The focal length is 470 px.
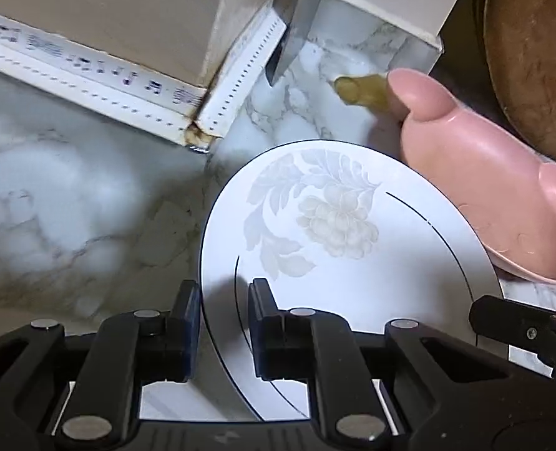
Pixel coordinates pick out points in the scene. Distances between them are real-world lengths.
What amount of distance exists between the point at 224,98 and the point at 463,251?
0.154 metres

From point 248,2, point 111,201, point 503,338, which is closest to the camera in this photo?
point 503,338

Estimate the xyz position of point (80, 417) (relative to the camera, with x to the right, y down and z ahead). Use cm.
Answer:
(-2.9, 3.0, 6.2)

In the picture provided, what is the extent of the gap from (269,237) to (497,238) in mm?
243

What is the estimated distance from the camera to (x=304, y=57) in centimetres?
41.7

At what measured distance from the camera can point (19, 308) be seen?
0.204 m

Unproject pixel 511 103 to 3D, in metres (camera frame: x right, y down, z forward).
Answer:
(0.248, -0.121, 0.435)

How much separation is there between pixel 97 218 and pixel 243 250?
0.110m

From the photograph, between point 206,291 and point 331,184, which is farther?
point 331,184

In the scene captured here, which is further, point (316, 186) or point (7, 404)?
point (316, 186)

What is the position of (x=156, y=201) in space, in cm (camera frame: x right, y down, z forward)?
(-7.0, -1.3, 26.4)

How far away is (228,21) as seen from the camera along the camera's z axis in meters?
0.214

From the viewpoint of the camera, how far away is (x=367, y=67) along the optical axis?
0.438 metres

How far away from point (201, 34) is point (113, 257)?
0.125m

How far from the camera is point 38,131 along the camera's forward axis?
251 mm

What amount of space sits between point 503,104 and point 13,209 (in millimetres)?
454

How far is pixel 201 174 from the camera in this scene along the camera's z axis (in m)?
0.245

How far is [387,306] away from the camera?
0.680 feet

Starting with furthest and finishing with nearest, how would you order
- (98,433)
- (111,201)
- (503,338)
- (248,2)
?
1. (111,201)
2. (248,2)
3. (503,338)
4. (98,433)

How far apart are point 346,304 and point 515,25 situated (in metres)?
0.333

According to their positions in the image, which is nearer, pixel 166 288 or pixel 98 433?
pixel 98 433

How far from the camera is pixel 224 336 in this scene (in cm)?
15.7

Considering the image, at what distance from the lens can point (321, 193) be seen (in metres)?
0.216
